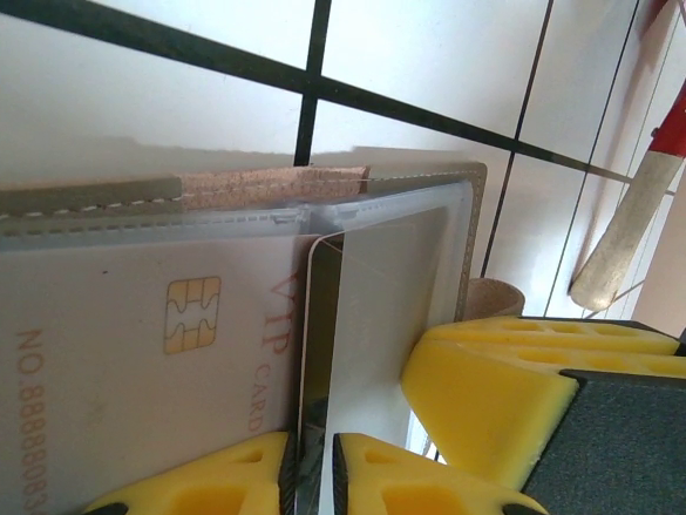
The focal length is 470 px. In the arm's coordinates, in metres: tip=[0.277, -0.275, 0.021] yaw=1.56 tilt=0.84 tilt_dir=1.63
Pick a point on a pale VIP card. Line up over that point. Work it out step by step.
Pale VIP card: at (124, 363)
Going straight down, the gripper lands at: (309, 449)
Gap right in the picture ≈ -0.032 m
Gap up in the picture ≈ 0.035 m
Picture right, in the arm's axes = (cos(yaw), sin(yaw)) = (cos(1.56), sin(1.56)) = (0.011, 1.000)
Picture up, in the arm's axes = (-sin(yaw), cos(yaw)) = (-1.000, 0.011)
Move = gap right · picture right + gap up · picture up = -0.032 · (0.011, 1.000) + 0.035 · (-1.000, 0.011) = (-0.035, -0.032) m
New position = tip + move = (0.277, -0.275) + (-0.035, -0.032) = (0.242, -0.307) m
Distance to move = √((-0.035)² + (-0.032)²) = 0.047 m
Already lined up (within 0.02 m)? 0.047 ≥ 0.02, so no
